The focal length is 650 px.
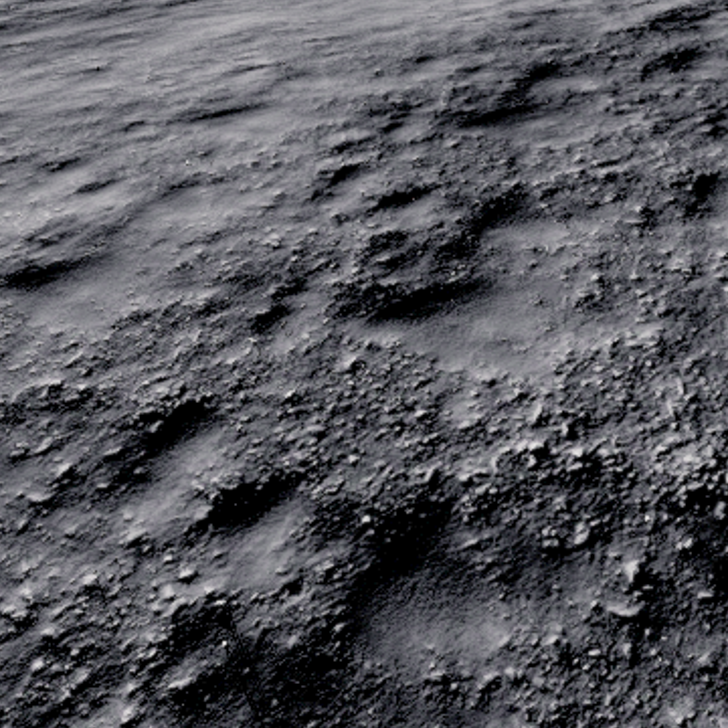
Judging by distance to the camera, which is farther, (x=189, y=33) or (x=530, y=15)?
(x=189, y=33)

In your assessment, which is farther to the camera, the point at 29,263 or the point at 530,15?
the point at 530,15

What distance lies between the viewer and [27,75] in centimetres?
1292

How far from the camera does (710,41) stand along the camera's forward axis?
9.78 meters

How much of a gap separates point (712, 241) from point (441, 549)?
4125 millimetres

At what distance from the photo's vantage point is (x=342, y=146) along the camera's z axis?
8.57 metres

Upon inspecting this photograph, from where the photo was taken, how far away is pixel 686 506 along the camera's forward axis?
13.1ft

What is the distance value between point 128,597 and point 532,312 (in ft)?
12.4

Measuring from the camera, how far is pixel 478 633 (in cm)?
371

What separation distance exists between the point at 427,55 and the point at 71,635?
10.1 m

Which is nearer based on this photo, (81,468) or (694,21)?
(81,468)

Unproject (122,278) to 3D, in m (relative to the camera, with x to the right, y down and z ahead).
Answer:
(-2.49, -0.90, 6.93)

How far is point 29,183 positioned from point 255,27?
6805mm

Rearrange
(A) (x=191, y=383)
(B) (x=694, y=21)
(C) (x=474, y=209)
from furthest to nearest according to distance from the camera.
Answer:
(B) (x=694, y=21) → (C) (x=474, y=209) → (A) (x=191, y=383)

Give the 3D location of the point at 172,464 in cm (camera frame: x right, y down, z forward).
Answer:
(-141, 75, 496)

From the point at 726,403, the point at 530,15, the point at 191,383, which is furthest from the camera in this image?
the point at 530,15

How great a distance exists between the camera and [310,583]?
13.4ft

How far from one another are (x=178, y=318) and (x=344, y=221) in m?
2.11

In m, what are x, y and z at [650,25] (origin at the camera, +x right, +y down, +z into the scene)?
(4.91, -5.78, 10.68)

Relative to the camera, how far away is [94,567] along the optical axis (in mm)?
4449

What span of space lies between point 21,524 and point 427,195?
508 cm

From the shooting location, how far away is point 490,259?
6232 mm

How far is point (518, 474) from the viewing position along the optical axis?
4.37 m
